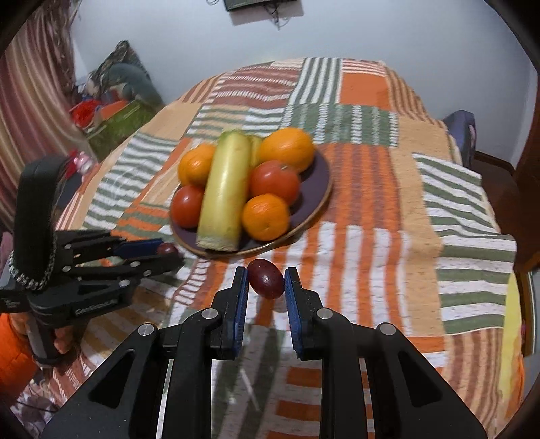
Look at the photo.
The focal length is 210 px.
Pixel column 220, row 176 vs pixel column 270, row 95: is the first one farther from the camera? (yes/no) no
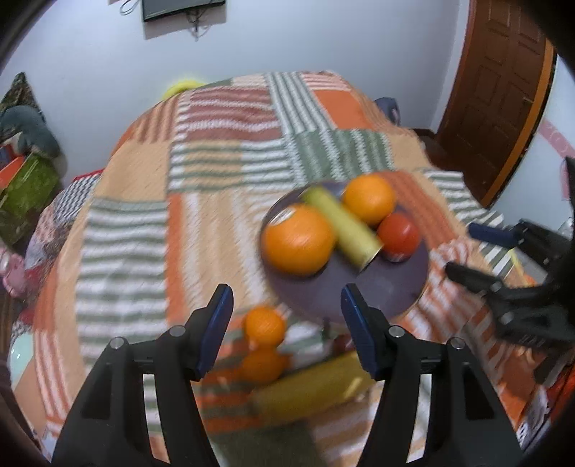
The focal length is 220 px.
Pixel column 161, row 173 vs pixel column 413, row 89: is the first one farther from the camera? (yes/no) no
